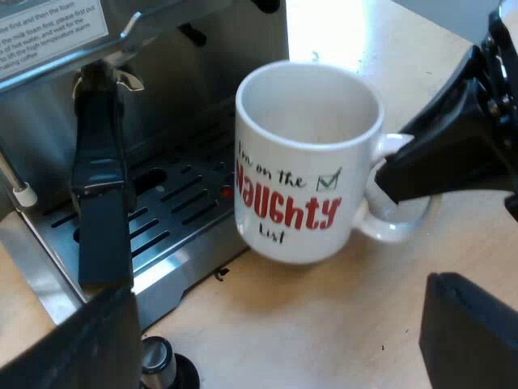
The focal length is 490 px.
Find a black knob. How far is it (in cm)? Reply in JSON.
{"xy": [158, 361], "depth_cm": 30.6}
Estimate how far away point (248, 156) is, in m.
0.265
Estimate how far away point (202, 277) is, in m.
0.424
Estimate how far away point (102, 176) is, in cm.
22.9
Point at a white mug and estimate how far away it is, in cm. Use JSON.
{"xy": [304, 162], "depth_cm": 24.6}
